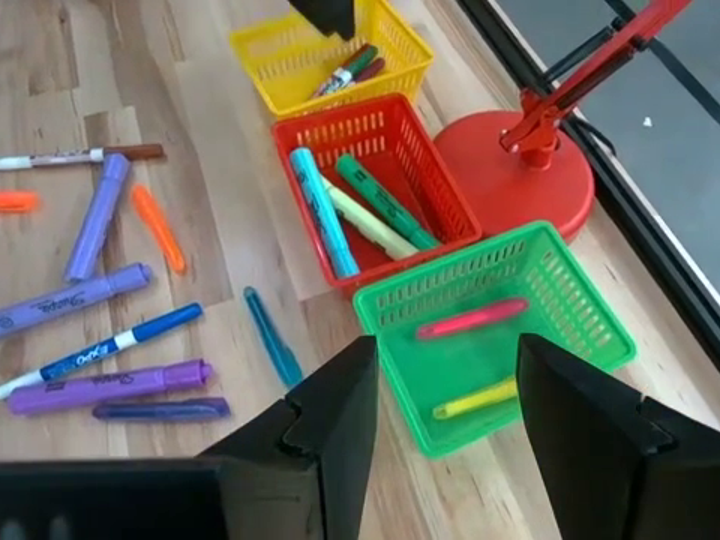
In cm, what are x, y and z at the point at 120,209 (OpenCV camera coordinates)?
(-19.6, -5.0, 41.8)

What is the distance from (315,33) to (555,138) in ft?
0.82

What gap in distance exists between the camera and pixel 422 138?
1.242ft

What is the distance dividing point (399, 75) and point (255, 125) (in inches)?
5.64

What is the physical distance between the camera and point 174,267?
1.266 feet

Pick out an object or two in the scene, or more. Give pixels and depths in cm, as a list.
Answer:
- green bin [501,338]: 35.3 cm
- red bin [366,195]: 40.1 cm

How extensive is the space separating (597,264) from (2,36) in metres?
0.62

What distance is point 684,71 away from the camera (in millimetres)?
1736

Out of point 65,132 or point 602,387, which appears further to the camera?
point 65,132

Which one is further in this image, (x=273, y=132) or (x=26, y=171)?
(x=26, y=171)

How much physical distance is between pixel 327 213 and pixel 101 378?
19.1 cm

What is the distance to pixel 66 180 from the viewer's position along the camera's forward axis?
0.43 meters

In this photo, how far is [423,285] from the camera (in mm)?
335

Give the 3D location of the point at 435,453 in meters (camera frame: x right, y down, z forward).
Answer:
(0.042, 0.102, 0.264)

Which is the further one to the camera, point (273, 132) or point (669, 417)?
point (273, 132)

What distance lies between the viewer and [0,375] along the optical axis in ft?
1.16

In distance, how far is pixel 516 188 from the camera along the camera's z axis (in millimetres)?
387

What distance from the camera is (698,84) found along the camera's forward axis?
5.595 feet
